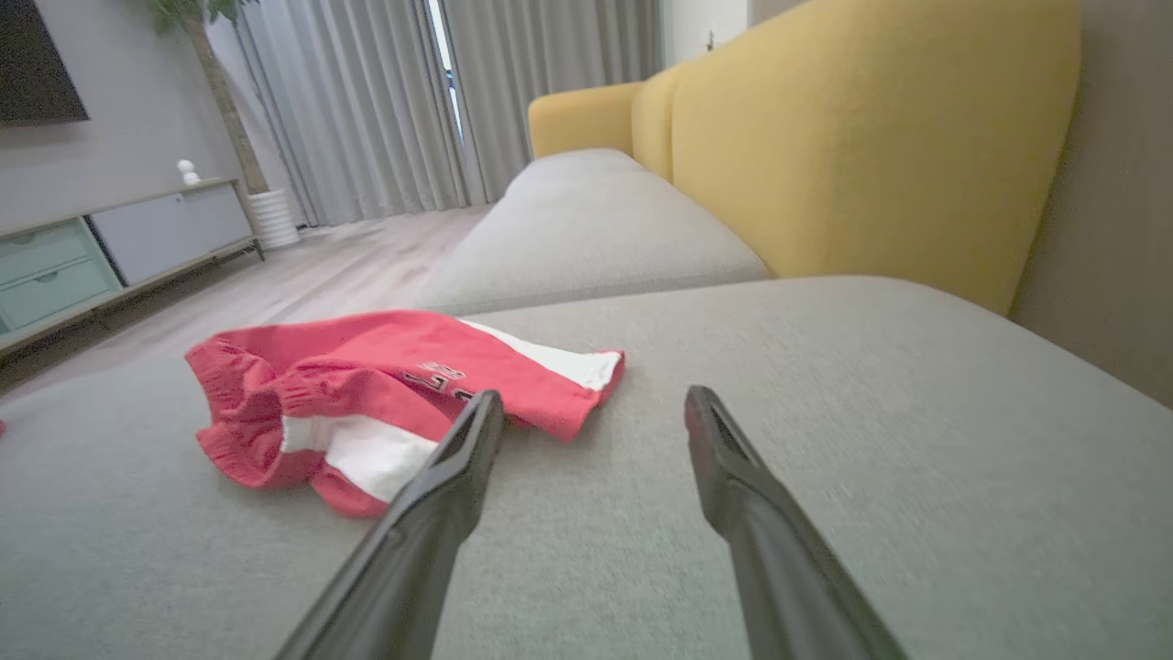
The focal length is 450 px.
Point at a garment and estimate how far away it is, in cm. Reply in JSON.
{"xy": [366, 386], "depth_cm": 24.2}
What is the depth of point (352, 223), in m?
3.625
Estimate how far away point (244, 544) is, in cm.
22.6
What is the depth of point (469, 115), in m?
3.326
